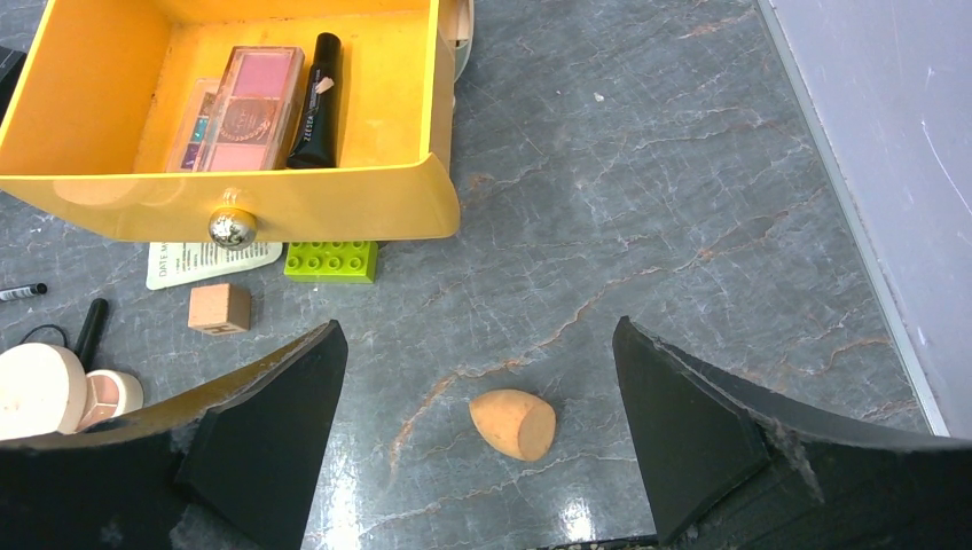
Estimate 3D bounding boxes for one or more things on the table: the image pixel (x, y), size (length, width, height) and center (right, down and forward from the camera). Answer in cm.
1. wooden cube: [225, 308]; [3.2, 3.2, 3.0]; [-19.4, 2.8, 36.4] cm

